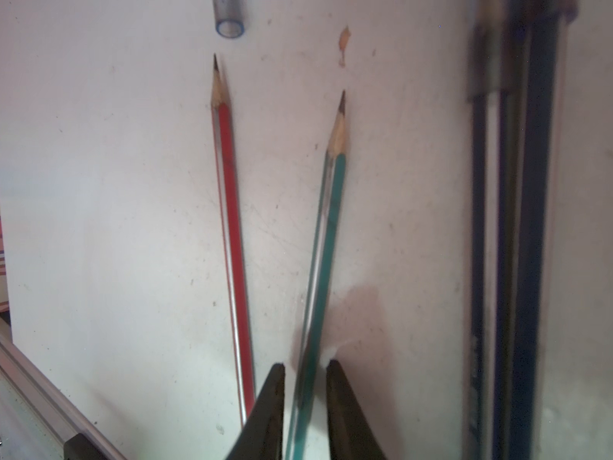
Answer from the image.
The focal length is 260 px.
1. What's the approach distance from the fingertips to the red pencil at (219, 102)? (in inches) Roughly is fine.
Along the gripper's pointing direction, the red pencil at (219, 102) lies ahead of the fingertips by 2 in.
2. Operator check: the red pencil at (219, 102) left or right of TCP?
The lateral correction needed for the red pencil at (219, 102) is to the left.
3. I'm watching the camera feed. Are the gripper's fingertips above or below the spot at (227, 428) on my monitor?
The gripper's fingertips appear above the spot at (227, 428) in the picture.
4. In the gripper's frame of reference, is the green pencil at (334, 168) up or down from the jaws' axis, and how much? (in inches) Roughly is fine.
The up/down move of the end effector in its own frame that lines it up with the green pencil at (334, 168) is 3 in up.
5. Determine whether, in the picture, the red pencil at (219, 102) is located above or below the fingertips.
In the picture, the red pencil at (219, 102) is above the fingertips.
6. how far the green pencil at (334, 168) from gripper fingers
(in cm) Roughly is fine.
Right now, the green pencil at (334, 168) is 7 cm from the gripper tips.
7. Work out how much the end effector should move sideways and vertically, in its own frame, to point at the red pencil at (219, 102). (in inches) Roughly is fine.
The alignment correction needed for the red pencil at (219, 102) in the tool frame is 1 in left and 3 in up.
